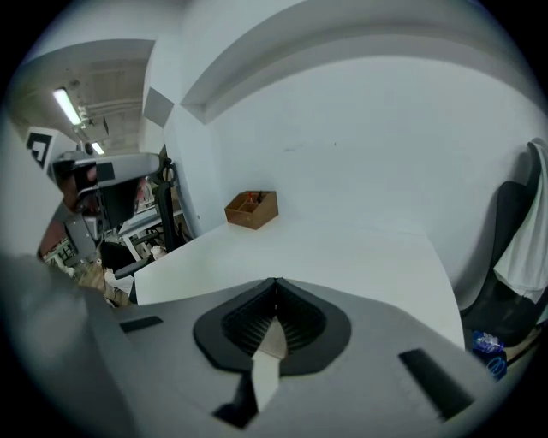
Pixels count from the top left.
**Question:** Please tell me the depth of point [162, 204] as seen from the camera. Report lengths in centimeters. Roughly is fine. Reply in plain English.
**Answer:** In this image, the depth of point [162, 204] is roughly 61 centimeters.

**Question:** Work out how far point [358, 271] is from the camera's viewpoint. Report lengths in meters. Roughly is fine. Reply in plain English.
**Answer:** The distance from the camera to point [358, 271] is 0.27 meters.

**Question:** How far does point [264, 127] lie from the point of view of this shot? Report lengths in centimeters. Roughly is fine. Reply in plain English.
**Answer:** Relative to the camera, point [264, 127] sits at a depth of 48 centimeters.

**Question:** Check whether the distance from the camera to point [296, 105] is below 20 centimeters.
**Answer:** no

